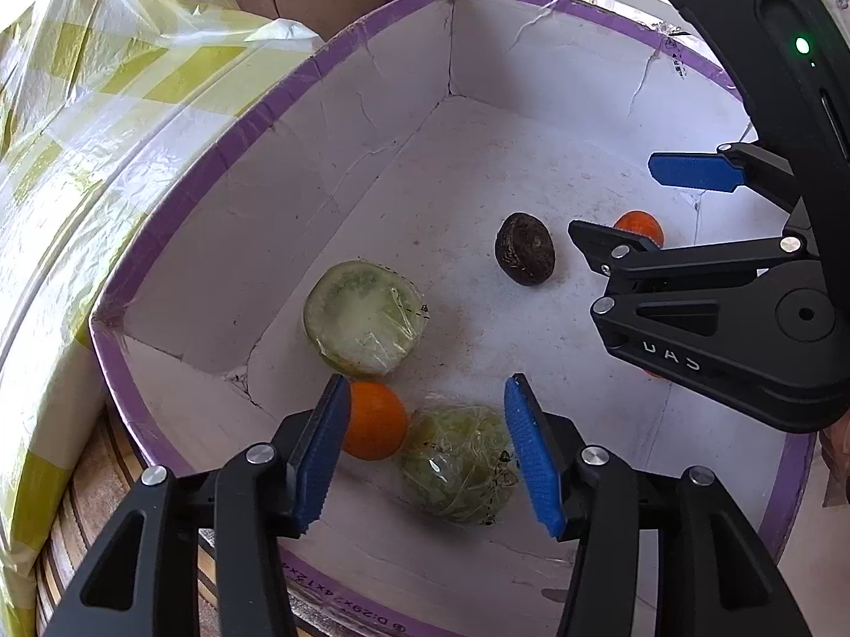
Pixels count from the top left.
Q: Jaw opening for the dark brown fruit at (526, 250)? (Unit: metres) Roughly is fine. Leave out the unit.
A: 0.03
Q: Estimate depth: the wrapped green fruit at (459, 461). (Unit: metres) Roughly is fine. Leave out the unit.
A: 0.14
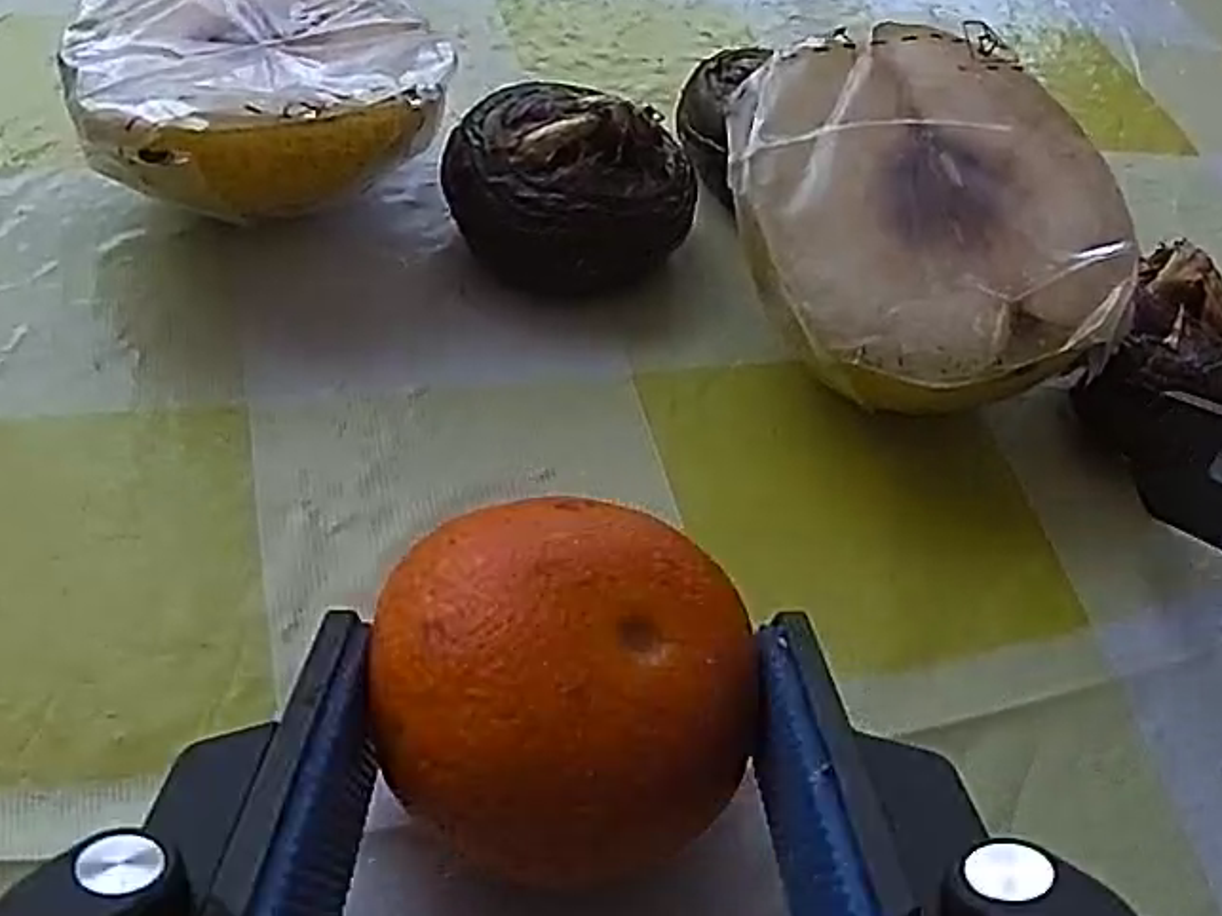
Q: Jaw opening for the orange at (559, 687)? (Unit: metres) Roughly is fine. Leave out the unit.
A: 0.04
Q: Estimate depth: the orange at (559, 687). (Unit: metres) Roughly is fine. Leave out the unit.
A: 0.10
